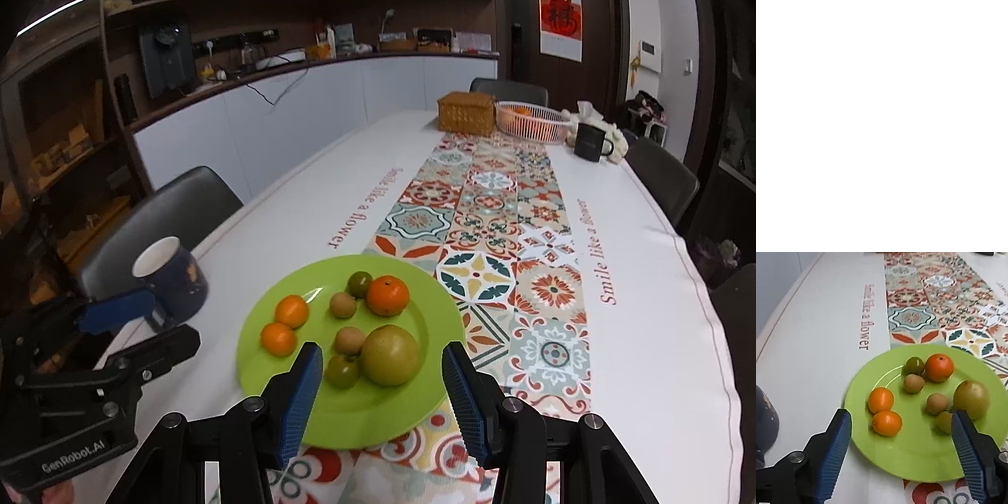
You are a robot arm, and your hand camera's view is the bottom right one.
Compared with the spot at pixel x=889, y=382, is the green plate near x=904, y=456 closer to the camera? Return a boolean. true
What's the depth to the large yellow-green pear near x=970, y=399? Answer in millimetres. 251 millimetres
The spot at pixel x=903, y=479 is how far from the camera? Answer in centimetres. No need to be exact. 24 centimetres
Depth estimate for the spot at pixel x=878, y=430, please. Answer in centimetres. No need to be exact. 26 centimetres
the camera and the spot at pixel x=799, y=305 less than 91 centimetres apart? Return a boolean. true
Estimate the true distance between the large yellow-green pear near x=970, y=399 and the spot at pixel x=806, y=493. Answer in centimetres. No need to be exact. 23 centimetres
